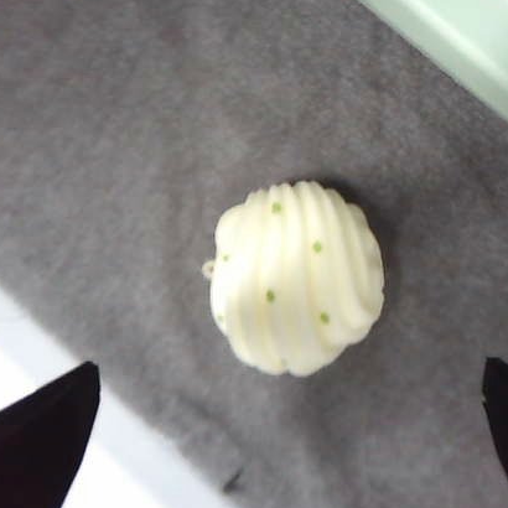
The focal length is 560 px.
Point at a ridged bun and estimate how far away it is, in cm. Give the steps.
Position in the image: (296, 276)
Edges: (251, 192), (335, 360)
Size in pixels = √((335 - 251)² + (360 - 192)²) = 188 px
Actual size ≈ 5.6 cm
Depth = focal length × actual size / size in pixels = 560 × 5.6 / 188 = 16.7 cm
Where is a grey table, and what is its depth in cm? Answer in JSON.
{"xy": [72, 136], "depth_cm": 19.5}
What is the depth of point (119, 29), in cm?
19.1
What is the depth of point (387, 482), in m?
0.183
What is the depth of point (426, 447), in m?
0.181
